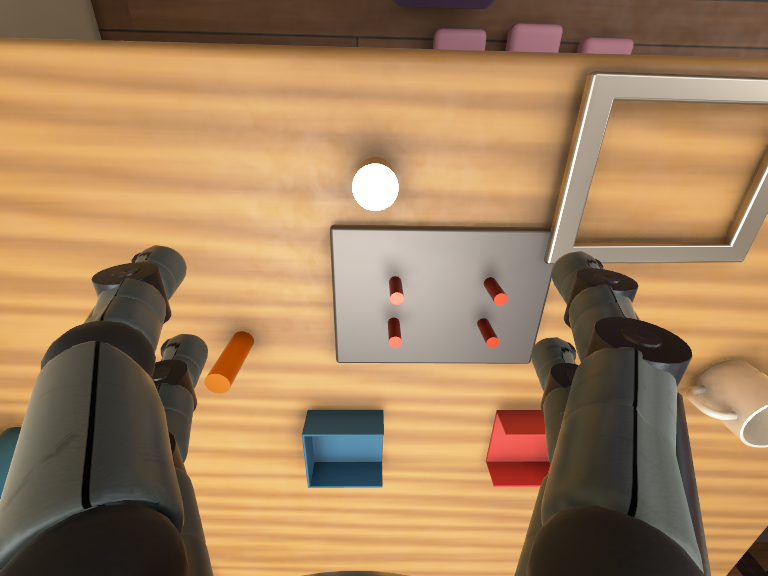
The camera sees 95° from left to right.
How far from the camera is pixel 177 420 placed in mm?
103

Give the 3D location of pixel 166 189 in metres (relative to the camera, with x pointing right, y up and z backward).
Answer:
(-0.249, 0.113, -0.403)

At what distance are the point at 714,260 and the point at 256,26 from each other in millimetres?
1299

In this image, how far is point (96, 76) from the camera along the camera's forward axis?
0.353m

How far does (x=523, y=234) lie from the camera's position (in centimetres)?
41.8

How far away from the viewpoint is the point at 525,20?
1.098m

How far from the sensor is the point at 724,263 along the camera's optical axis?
45.6 centimetres

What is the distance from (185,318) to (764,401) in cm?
77.1

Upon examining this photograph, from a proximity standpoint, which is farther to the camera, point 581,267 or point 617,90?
point 617,90

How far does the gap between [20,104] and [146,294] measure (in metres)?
0.455

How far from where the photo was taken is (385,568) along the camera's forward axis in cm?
76.0

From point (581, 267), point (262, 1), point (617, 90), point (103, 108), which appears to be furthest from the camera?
point (262, 1)

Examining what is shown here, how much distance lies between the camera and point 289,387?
53.4 centimetres

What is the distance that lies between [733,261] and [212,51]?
2.124 feet

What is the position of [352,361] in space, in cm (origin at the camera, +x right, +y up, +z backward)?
(-4.4, -10.4, -49.6)

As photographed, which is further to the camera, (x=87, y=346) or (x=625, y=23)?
(x=625, y=23)

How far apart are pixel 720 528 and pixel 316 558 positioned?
0.832 meters

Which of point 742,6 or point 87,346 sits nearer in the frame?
point 87,346

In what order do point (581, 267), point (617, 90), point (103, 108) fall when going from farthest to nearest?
1. point (103, 108)
2. point (617, 90)
3. point (581, 267)

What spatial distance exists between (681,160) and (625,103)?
0.100m

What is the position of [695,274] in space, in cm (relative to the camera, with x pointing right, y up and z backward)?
(41.0, 1.8, -46.2)

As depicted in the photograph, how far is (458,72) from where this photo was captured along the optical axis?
0.357 metres

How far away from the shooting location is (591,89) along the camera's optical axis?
1.121 feet
